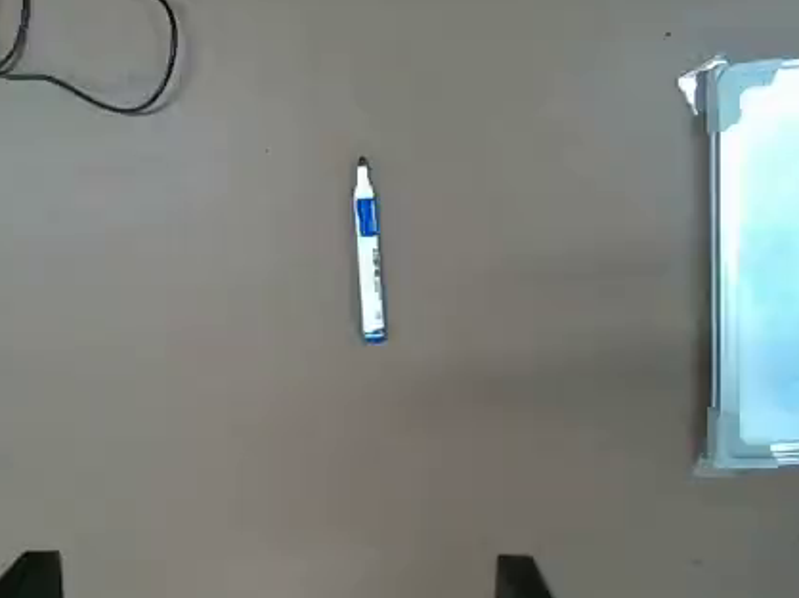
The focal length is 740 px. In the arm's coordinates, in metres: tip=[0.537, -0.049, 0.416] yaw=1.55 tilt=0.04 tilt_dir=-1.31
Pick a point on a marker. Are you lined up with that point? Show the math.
Marker: pixel (364, 192)
Where the gripper would land: (341, 317)
Gap right in the image ≈ 0.017 m
Gap up in the image ≈ 0.093 m
Image right, in the arm's axes = (cos(yaw), sin(yaw)) = (cos(1.55), sin(1.55)) = (0.021, 1.000)
Image up, in the arm's axes = (-sin(yaw), cos(yaw)) = (-1.000, 0.021)
Move = gap right × image right + gap up × image up = 0.017 × (0.021, 1.000) + 0.093 × (-1.000, 0.021) = (-0.093, 0.019) m
Goal = tip + move = (0.537, -0.049) + (-0.093, 0.019) = (0.444, -0.030) m
Distance to move = √((-0.093)² + 0.019²) = 0.095 m
Lined up (within 0.02 m)? 0.095 ≥ 0.02, so no
